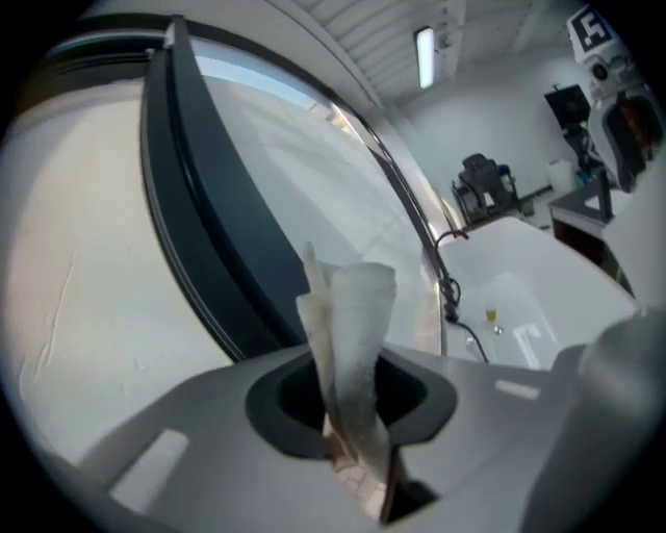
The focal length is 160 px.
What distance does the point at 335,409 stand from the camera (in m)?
0.07
